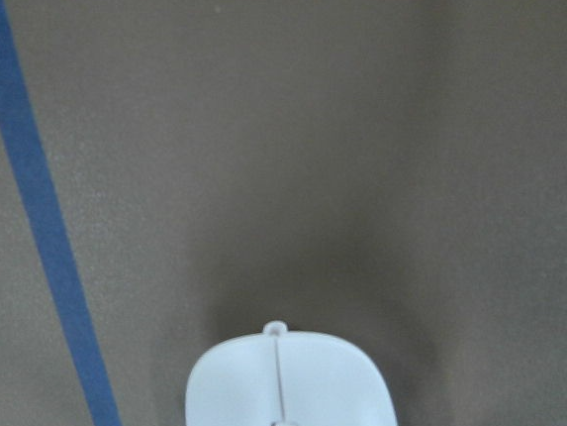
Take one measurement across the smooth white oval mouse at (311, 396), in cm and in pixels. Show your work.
Real span ≈ 5.6 cm
Opposite edges: (186, 396), (389, 396)
Span in pixels = 389 - 186 = 203 px
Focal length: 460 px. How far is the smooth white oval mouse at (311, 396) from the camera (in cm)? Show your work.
Distance from the camera = focal length · real span / span in pixels = 460 · 5.6 / 203 = 12.7 cm
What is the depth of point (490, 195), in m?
0.109
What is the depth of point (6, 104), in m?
0.113
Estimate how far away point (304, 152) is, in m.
0.110
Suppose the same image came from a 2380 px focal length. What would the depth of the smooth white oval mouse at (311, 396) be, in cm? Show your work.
Distance from the camera = focal length · real span / span in pixels = 2380 · 5.6 / 203 = 65.7 cm
